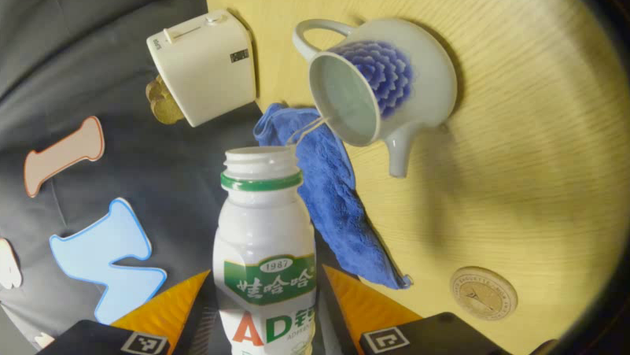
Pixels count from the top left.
How far off is the spot at (138, 75) from the spot at (108, 16)?
Options: 21.4 centimeters | 9.8 centimeters
Answer: 21.4 centimeters
How far off is the spot at (208, 206) from the spot at (49, 106)?
Options: 45.8 centimeters | 67.3 centimeters | 98.9 centimeters
Answer: 67.3 centimeters
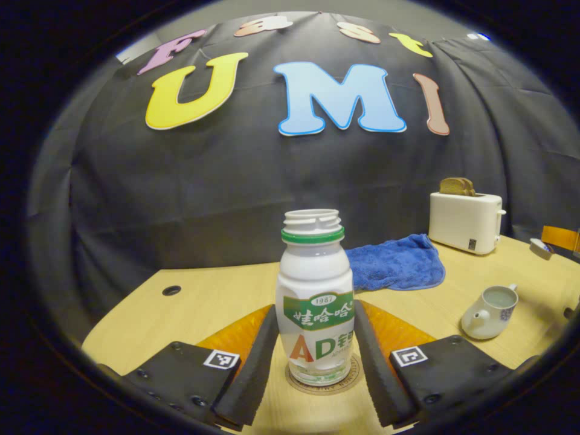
How far off is the white toaster near (466, 222) from the blue towel near (398, 264)?
Options: 46.3 centimeters | 169.8 centimeters | 24.2 centimeters | 88.7 centimeters
Answer: 24.2 centimeters
How far off is the wooden table near (206, 302) from the spot at (362, 190)?
Options: 49.3 centimeters | 31.9 centimeters | 20.6 centimeters | 13.3 centimeters
Answer: 49.3 centimeters
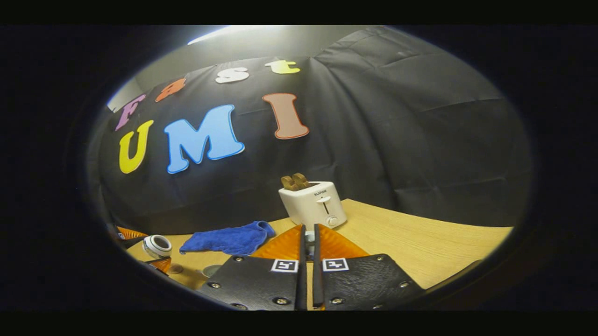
How far off is the white toaster near (314, 203) from the spot at (364, 214)?
Options: 18.2 centimeters | 10.1 centimeters
Answer: 18.2 centimeters
How far off is the spot at (290, 203) from the spot at (259, 235)?
Options: 17.7 centimeters | 27.2 centimeters | 11.5 centimeters | 42.0 centimeters
Answer: 17.7 centimeters
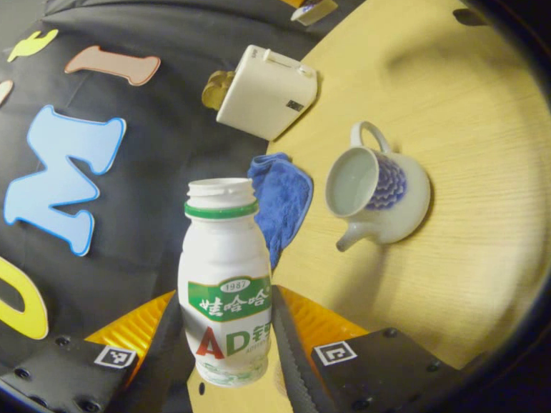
How far off is the spot at (177, 57) from the blue cloth near (282, 201)?
Options: 63.5 centimeters | 154.0 centimeters | 98.9 centimeters | 239.8 centimeters
Answer: 63.5 centimeters
How far off is the spot at (200, 142) from the spot at (205, 223)?
Options: 23.2 centimeters | 226.3 centimeters | 105.9 centimeters | 49.5 centimeters
Answer: 49.5 centimeters
